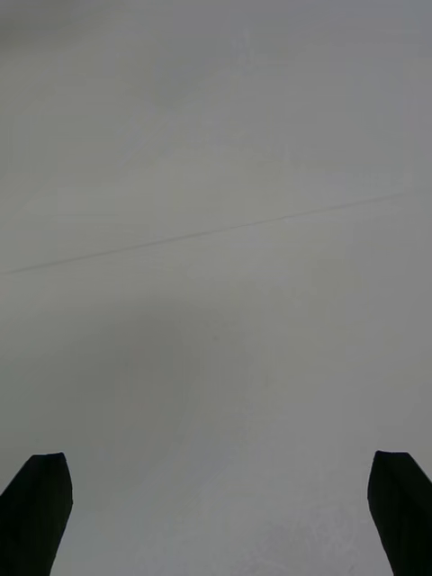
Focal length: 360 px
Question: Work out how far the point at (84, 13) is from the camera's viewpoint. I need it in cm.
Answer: 50.3 cm

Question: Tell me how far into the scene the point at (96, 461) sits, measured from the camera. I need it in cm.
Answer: 32.0 cm

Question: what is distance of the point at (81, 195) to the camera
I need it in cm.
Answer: 40.8 cm

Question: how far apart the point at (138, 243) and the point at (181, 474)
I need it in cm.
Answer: 23.2 cm

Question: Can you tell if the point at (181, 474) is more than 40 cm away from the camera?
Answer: no

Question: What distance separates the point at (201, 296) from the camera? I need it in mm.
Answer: 361 mm

